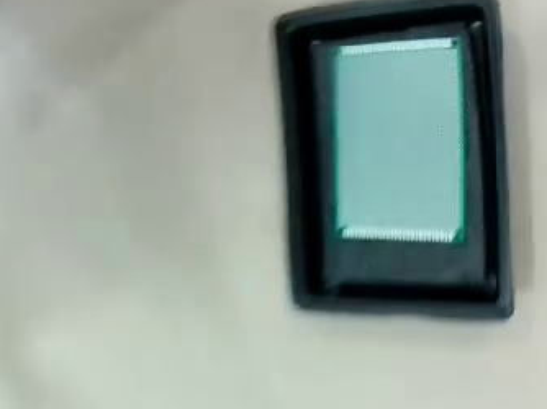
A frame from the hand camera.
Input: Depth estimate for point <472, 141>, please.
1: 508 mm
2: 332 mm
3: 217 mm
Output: 2
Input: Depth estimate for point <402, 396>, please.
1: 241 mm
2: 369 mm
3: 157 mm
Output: 2
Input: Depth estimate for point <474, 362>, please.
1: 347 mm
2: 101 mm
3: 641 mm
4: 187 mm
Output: 1
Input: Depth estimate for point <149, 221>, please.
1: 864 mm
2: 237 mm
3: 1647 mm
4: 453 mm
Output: 4
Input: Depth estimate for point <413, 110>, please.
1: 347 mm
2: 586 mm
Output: 1
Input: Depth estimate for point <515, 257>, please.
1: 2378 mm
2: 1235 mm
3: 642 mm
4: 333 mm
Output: 4
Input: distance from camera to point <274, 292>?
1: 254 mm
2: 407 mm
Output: 2
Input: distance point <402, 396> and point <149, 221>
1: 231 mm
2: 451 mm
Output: 1
